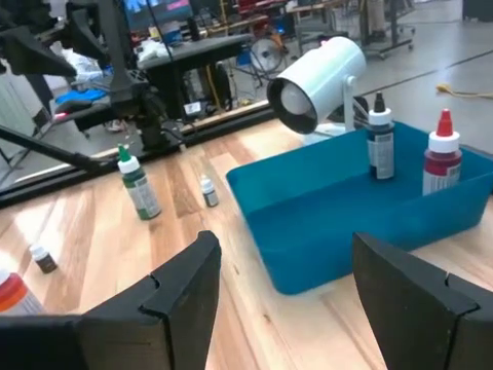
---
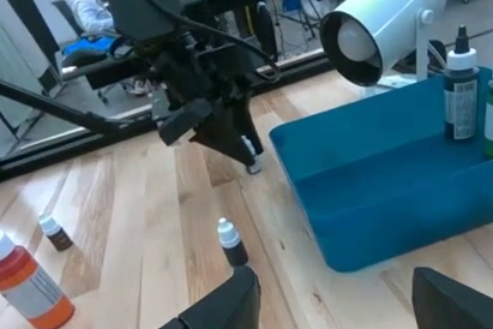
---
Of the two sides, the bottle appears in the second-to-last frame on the right.
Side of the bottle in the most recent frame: left.
